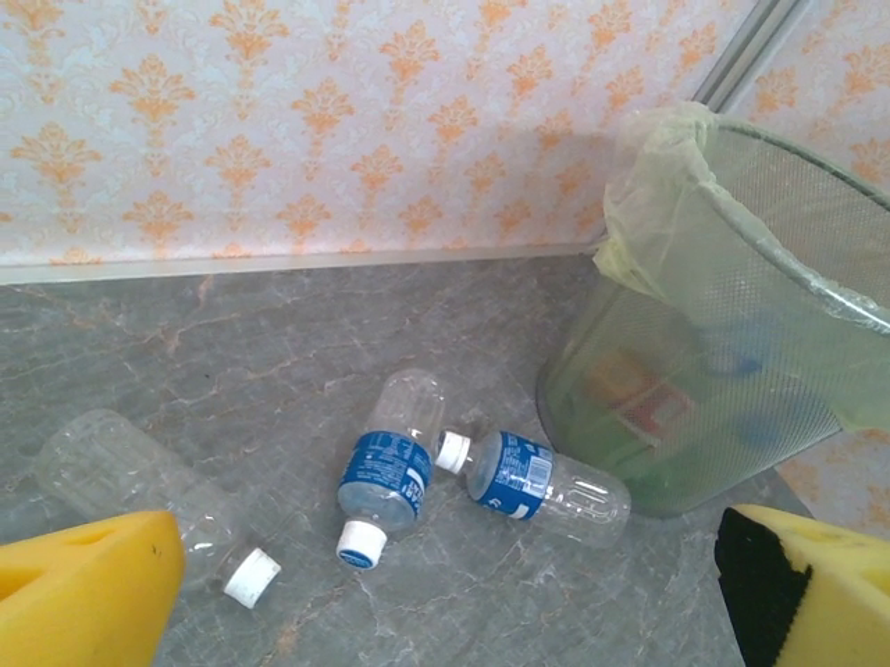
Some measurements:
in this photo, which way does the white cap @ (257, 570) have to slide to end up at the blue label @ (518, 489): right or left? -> right
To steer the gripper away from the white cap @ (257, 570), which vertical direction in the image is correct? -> up
